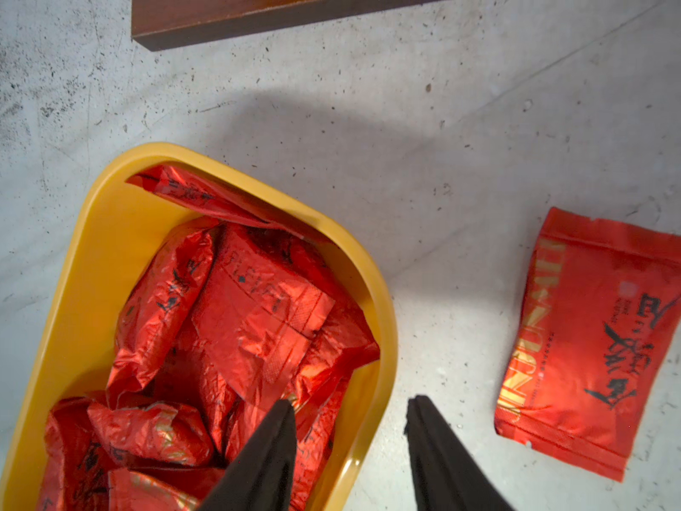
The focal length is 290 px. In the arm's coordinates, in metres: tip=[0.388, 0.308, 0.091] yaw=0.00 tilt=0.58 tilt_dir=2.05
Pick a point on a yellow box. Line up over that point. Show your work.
Yellow box: at (125, 222)
Spot straight below the gripper: (356, 403)
Gap right in the image ≈ -0.130 m
Gap up in the image ≈ 0.065 m
Image right, in the arm's axes = (cos(yaw), sin(yaw)) = (cos(0.00), sin(0.00)) = (1.000, 0.000)
Image up, in the arm's axes = (-sin(yaw), cos(yaw)) = (0.000, 1.000)
Move = gap right · image right + gap up · image up = -0.130 · (1.000, 0.000) + 0.065 · (0.000, 1.000) = (-0.130, 0.065) m
New position = tip + move = (0.388, 0.308) + (-0.130, 0.065) = (0.258, 0.373) m
Length of the move = √((-0.130)² + 0.065²) = 0.145 m
Lined up before moving (within 0.02 m)? 0.145 ≥ 0.02, so no
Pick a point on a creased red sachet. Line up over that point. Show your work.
Creased red sachet: at (168, 288)
Spot straight below the gripper: (356, 403)
Gap right in the image ≈ -0.093 m
Gap up in the image ≈ 0.034 m
Image right, in the arm's axes = (cos(yaw), sin(yaw)) = (cos(0.00), sin(0.00)) = (1.000, 0.000)
Image up, in the arm's axes = (-sin(yaw), cos(yaw)) = (0.000, 1.000)
Move = gap right · image right + gap up · image up = -0.093 · (1.000, 0.000) + 0.034 · (0.000, 1.000) = (-0.093, 0.034) m
New position = tip + move = (0.388, 0.308) + (-0.093, 0.034) = (0.295, 0.342) m
Length of the move = √((-0.093)² + 0.034²) = 0.099 m
Lined up before moving (within 0.02 m)? 0.099 ≥ 0.02, so no
